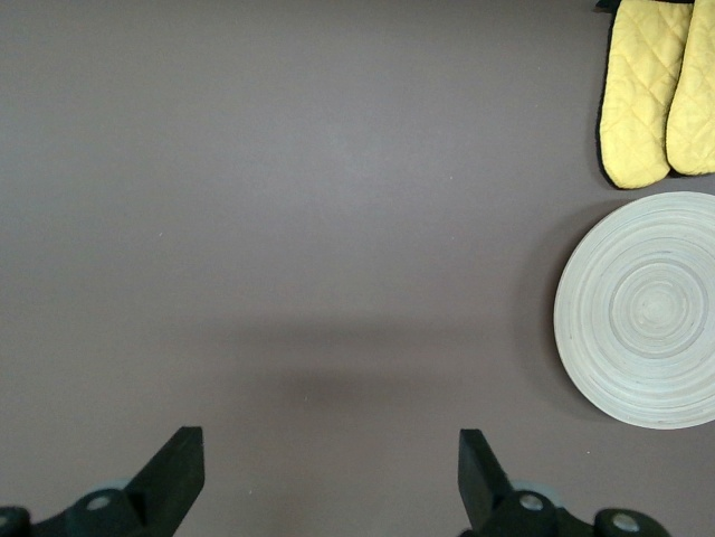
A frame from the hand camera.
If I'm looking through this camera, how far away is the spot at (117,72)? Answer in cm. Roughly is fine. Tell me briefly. Roughly 53 cm from the viewpoint.
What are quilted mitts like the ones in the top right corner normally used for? They are normally used to protect hands when holding hot cookware.
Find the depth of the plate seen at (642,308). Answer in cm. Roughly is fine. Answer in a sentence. It's 55 cm away.
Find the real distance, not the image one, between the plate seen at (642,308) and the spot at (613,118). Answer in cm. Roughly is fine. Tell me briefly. About 24 cm, straight-line.
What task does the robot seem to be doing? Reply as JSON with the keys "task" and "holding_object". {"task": "unclear, the open gripper is over a mostly bare surface", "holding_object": false}
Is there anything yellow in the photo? Yes, there is.
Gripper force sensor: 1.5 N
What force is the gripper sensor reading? The gripper force sensor reads 1.5 N.
